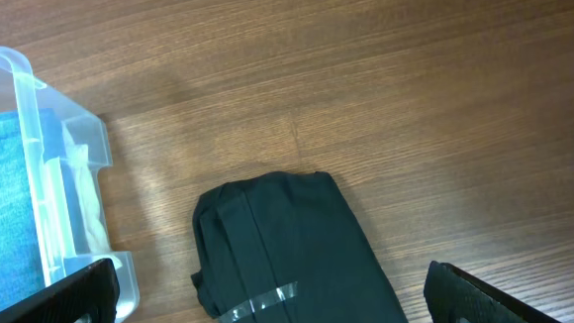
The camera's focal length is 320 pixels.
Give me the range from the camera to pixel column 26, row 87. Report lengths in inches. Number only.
9.8
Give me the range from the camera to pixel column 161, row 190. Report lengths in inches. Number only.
14.5
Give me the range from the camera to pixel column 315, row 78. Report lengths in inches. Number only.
15.0
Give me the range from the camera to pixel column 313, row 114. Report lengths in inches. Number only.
14.8
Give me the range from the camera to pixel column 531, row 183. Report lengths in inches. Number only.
14.1
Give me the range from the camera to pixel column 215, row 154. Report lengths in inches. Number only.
14.7
